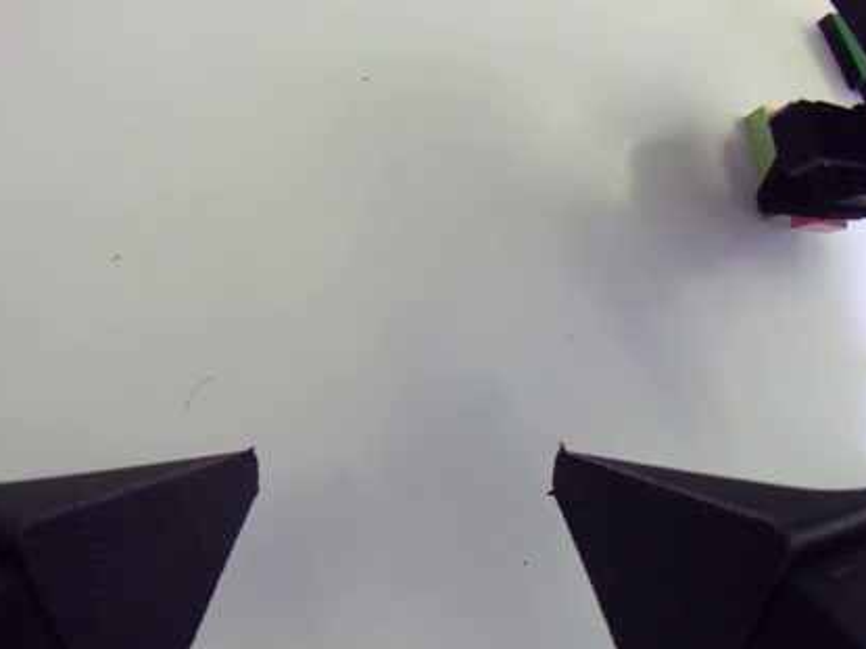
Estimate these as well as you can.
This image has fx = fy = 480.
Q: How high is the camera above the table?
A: 197 millimeters
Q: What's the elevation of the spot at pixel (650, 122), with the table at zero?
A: 0 millimeters
